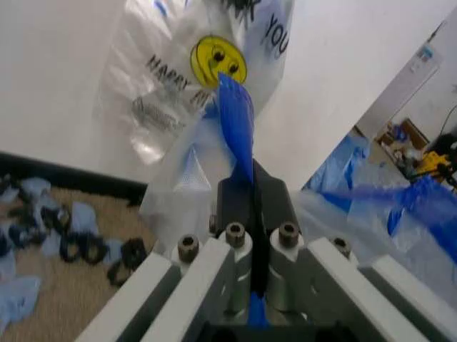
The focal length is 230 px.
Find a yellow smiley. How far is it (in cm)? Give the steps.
Position in the image: (215, 55)
Opposite edges: (191, 65), (242, 56)
Apparent span = √((242 − 191)² + (65 − 56)²) = 52 px
Physical span ≈ 8.9 cm
Depth = focal length × physical span ÷ apparent span = 230 × 8.9 ÷ 52 = 39.4 cm
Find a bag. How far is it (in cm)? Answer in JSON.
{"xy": [172, 46], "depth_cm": 35.4}
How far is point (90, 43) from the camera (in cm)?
36.7
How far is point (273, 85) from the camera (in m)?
0.491
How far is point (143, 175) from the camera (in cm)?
56.3
